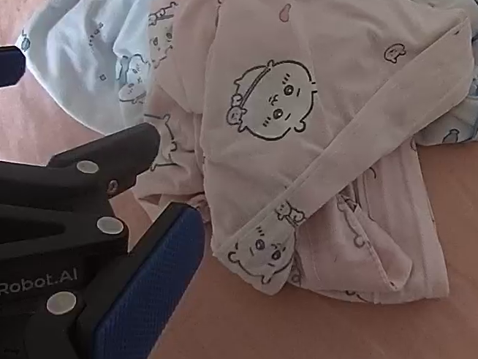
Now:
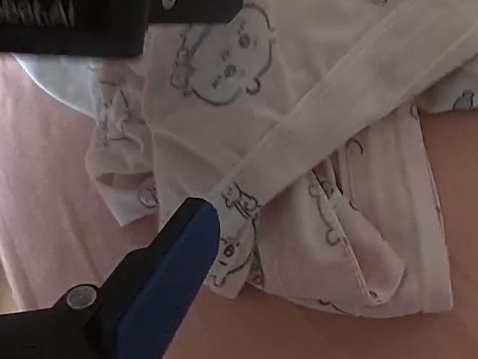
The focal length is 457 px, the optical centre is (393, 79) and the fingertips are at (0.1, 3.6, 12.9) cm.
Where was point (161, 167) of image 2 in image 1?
[213, 188]
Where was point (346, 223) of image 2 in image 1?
[368, 230]
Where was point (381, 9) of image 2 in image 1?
[393, 67]
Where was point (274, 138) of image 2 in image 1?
[317, 166]
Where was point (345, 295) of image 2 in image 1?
[369, 285]
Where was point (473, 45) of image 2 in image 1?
[460, 95]
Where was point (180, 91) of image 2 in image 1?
[235, 128]
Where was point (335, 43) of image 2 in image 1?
[360, 93]
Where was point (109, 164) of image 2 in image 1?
[156, 186]
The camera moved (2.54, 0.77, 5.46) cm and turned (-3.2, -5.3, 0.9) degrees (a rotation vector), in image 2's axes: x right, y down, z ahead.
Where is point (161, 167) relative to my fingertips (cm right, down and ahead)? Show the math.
In image 1: (213, 188)
Lens distortion: too large to triangulate
Depth ≈ 16.2 cm
Right of the camera ≈ -9.2 cm
Down from the camera ≈ 3.5 cm
From the fingertips = (right, down, depth) - fingertips = (-9.2, 3.5, 16.2) - (0.1, 3.6, 12.9) = (-9.3, -0.1, 3.3) cm
Is that point where the fingertips would close? no
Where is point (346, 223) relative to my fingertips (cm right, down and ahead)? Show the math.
In image 1: (368, 230)
Lens distortion: small
Corrected for the turn = (368, 230) rotated by (3.2, 5.3, -0.9) degrees = (413, 202)
Shift in x = 413 - 346 = 67 px
Pixels from centre = 413 - 393 = 20 px
Depth = (focal length · move right - pixels from centre · move ahead) / shift = (457 · 2.54 - 20 · 5.46) / 67 = (1160.78 - 109.2) / 67 = 1051.58 / 67 = 15.7 cm
Right of the camera ≈ -1.7 cm
Down from the camera ≈ 5.2 cm
From the fingertips = (right, down, depth) - fingertips = (-1.7, 5.2, 15.7) - (0.1, 3.6, 12.9) = (-1.8, 1.6, 2.8) cm
Is that point where the fingertips would close? no
